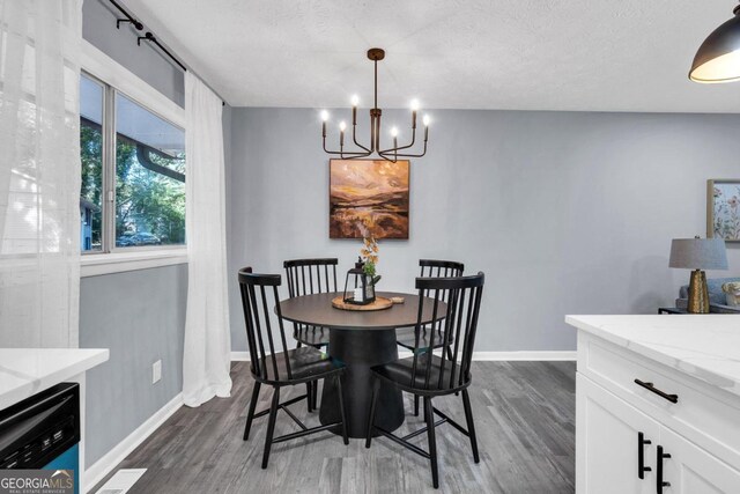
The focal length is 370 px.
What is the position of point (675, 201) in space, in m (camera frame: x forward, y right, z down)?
(3.72, 3.08, -0.45)

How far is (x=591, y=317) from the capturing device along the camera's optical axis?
135 centimetres

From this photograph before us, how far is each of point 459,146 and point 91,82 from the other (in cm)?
292

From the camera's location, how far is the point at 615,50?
2482mm

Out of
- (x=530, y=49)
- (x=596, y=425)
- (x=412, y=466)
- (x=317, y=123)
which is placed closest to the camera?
(x=596, y=425)

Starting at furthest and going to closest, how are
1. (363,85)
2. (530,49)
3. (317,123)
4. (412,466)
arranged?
(317,123), (363,85), (530,49), (412,466)

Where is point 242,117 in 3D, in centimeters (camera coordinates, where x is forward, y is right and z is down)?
(363, -125, -127)

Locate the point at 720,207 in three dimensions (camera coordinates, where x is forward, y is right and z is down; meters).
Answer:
(3.70, 3.51, -0.39)

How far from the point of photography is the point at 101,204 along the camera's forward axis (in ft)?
6.60

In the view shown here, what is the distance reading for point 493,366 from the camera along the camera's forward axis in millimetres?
3541

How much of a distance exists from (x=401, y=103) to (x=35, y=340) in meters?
3.13

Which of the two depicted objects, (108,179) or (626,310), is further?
(626,310)

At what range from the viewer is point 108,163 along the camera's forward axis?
2035mm

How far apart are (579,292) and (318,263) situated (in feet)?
8.67

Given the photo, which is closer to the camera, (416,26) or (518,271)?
(416,26)

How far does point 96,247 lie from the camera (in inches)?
79.0

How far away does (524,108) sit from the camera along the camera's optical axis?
3605 mm

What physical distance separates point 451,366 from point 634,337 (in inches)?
39.7

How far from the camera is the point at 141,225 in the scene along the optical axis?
239 centimetres

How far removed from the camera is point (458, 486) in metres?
1.80

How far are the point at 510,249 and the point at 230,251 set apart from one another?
278cm

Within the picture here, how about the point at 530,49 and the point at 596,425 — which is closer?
the point at 596,425

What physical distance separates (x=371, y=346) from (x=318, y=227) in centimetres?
175
